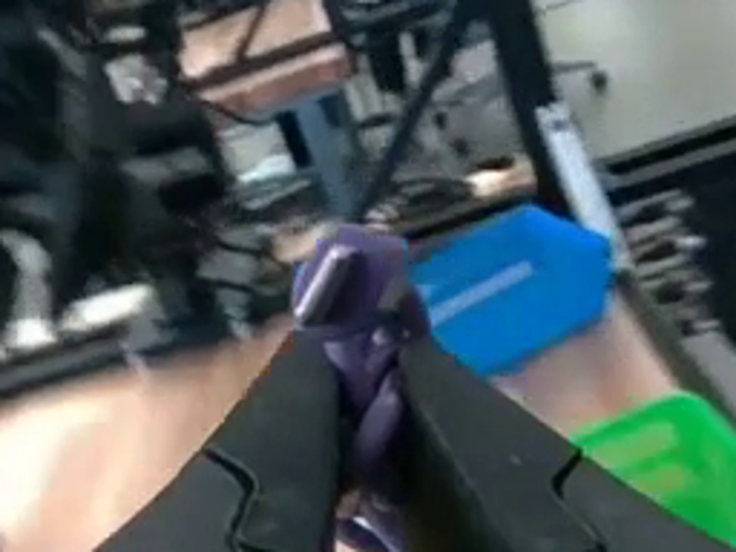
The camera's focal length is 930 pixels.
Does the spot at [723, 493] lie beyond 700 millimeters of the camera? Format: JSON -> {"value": false}
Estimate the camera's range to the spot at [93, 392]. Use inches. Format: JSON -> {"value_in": 35.4}
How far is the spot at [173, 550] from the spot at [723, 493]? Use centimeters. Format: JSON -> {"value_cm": 48.0}
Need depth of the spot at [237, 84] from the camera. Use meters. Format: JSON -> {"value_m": 1.466}
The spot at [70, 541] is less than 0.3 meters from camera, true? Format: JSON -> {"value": false}
